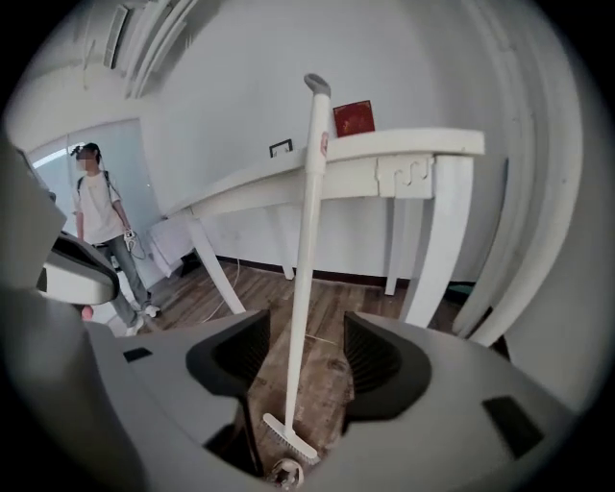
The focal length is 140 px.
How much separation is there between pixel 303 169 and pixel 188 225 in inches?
20.65

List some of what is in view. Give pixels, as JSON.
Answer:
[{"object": "handle", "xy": [305, 251]}, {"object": "person", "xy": [96, 220]}]

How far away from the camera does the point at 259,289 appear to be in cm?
107.6

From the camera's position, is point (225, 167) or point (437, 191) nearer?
point (437, 191)

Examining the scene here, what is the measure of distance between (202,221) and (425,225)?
6.297ft

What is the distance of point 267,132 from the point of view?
2.356 feet

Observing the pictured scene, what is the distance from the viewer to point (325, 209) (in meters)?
0.811

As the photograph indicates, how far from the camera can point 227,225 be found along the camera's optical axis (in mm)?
1271

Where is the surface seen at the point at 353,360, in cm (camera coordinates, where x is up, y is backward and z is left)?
(-7.8, -7.8, -2.9)

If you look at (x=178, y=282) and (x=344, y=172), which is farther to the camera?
(x=178, y=282)

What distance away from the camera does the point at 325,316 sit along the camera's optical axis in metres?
0.777

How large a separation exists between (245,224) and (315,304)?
0.833 meters

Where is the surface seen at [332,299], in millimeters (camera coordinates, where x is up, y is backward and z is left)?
(-358, -882, -142)

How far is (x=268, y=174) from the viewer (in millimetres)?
198

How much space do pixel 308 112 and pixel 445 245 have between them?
0.817m

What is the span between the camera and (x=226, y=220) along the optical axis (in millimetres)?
1242

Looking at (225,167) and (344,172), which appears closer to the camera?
(344,172)

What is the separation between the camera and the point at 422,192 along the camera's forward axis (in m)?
0.149
